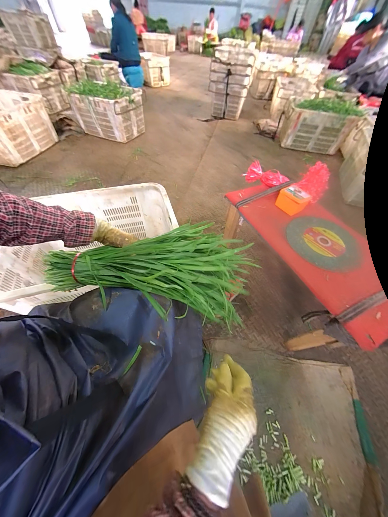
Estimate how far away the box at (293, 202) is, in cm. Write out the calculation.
Opposite edges: (279, 191), (304, 208)
Real size: about 12.6 cm
Size in the image = sqrt((304 - 279)^2 + (208 - 191)^2) = 30 px
Focal length: about 170 px
Depth = focal length * real size / size in the image = 170 * 12.6 / 30 = 71.4 cm
